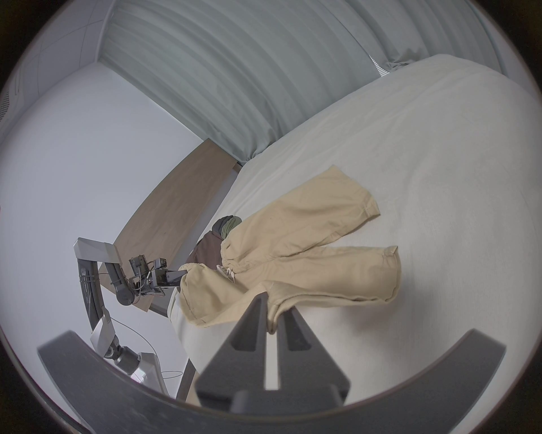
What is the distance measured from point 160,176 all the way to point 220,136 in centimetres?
68.3

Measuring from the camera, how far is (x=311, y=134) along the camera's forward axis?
68.0 centimetres

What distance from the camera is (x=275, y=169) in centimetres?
71.6

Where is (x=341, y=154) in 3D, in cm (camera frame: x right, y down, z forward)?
(21.7, -19.3, 39.8)

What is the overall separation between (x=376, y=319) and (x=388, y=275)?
6.1 centimetres

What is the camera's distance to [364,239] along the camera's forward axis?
0.216m

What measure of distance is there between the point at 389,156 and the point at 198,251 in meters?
0.725

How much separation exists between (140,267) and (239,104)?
128.1cm

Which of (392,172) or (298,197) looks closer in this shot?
(392,172)

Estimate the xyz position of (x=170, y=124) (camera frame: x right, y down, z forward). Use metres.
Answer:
(-0.976, -0.908, 1.102)

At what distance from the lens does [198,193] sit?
3.641 feet

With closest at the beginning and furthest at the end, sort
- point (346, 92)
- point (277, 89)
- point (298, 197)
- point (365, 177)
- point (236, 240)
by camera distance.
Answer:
point (365, 177)
point (298, 197)
point (236, 240)
point (346, 92)
point (277, 89)

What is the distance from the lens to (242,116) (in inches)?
43.08

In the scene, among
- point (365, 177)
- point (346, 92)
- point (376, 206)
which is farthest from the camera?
point (346, 92)

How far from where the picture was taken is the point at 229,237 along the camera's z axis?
49.6 cm

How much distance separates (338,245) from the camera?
0.247 metres

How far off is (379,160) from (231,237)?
480 mm

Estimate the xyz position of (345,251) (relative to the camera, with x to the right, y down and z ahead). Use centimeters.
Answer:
(12.9, 5.8, 23.0)

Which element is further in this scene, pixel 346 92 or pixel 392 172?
pixel 346 92

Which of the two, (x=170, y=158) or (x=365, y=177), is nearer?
(x=365, y=177)

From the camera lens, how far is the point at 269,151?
1.113 metres

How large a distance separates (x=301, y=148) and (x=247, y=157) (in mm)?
882

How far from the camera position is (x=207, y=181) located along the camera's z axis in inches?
46.88
